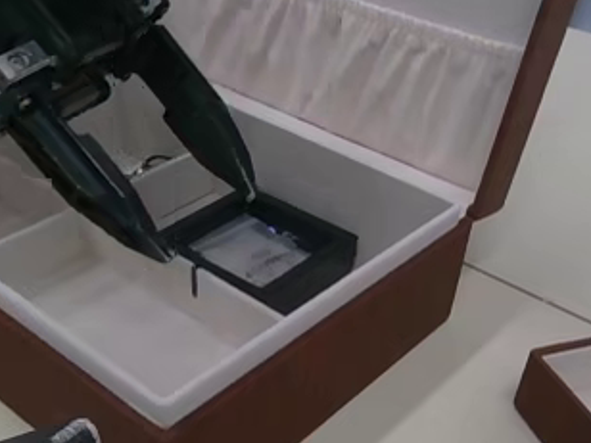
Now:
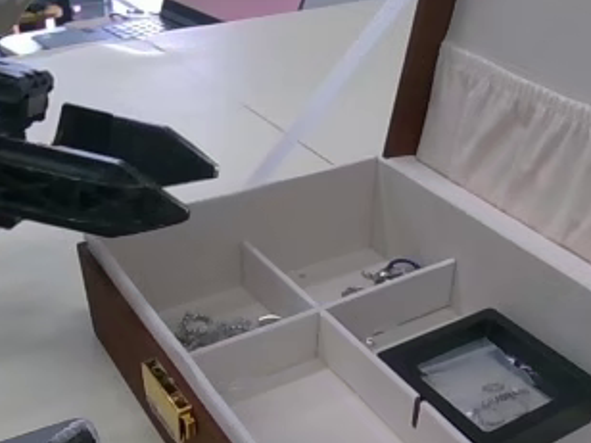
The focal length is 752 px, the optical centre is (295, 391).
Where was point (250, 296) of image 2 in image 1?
[10, 210]
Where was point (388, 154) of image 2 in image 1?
hidden
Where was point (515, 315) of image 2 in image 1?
[269, 188]
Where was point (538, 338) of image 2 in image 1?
[293, 205]
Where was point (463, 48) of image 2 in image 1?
out of view
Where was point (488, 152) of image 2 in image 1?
[219, 39]
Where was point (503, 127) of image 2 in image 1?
[229, 13]
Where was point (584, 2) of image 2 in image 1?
out of view
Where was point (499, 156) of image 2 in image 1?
[231, 41]
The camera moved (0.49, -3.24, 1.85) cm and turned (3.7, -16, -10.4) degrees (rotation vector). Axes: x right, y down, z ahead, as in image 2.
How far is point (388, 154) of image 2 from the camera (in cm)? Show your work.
In image 1: hidden, so can't triangulate
Estimated depth ≈ 40.1 cm
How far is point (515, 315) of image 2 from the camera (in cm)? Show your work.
In image 1: (269, 188)
Lens distortion: small
Corrected for the turn = (269, 188) rotated by (-3.7, 16, 10.4) degrees = (515, 251)
Parallax in y = 251 - 315 = -64 px
Pixels from centre = 251 - 391 = -140 px
Depth = (focal length × move down - pixels from centre × move ahead) / parallax = (752 × (-3.24) - (-140) × 1.85) / (-64) = (-2436.48 - (-259)) / (-64) = -2177.48 / (-64) = 34.0 cm
